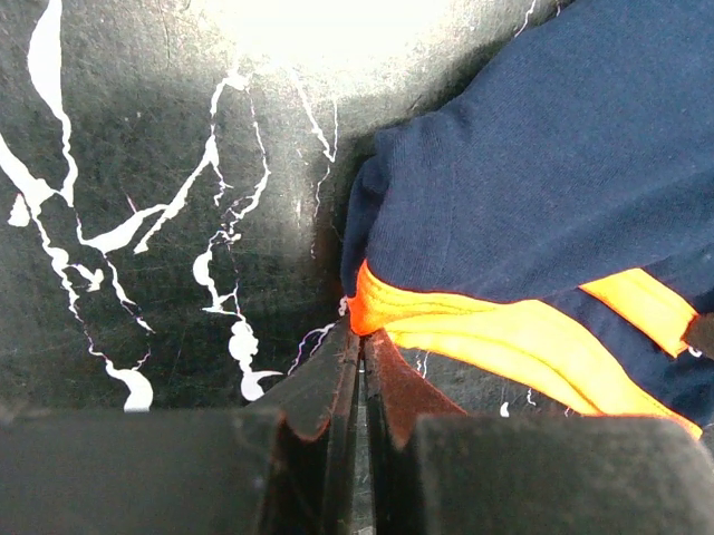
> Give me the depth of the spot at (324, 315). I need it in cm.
15.2 cm
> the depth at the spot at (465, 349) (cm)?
16.3 cm
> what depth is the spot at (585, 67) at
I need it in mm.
128 mm
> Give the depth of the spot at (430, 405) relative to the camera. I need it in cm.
8.2 cm
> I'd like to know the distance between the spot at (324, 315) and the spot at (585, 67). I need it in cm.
10.3 cm
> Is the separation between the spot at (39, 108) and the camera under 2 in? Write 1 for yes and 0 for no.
0
